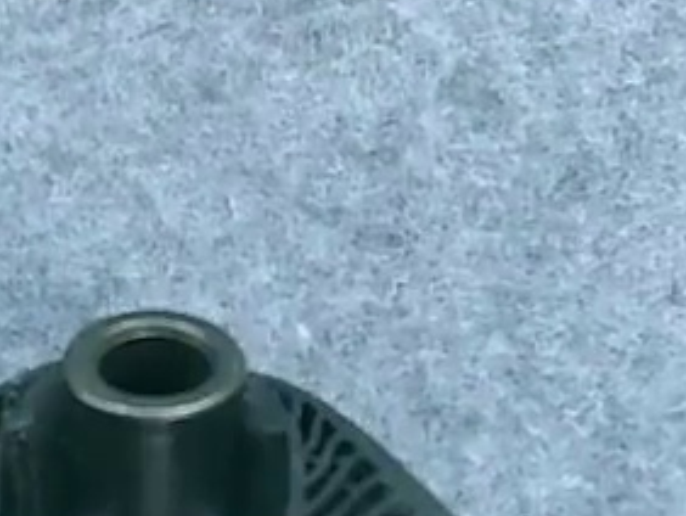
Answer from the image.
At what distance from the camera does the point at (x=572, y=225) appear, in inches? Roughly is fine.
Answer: The depth is 7 inches.
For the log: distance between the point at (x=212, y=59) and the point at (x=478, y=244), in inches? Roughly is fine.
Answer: 2 inches
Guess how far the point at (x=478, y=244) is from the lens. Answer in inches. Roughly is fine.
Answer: About 7 inches from the camera.
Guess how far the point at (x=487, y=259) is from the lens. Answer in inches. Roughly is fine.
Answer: About 7 inches from the camera.
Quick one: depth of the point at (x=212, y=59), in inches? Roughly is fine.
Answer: That's 7 inches.
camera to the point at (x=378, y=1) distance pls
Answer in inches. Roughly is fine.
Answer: Its depth is about 7 inches.
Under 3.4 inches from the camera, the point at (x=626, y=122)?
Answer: No
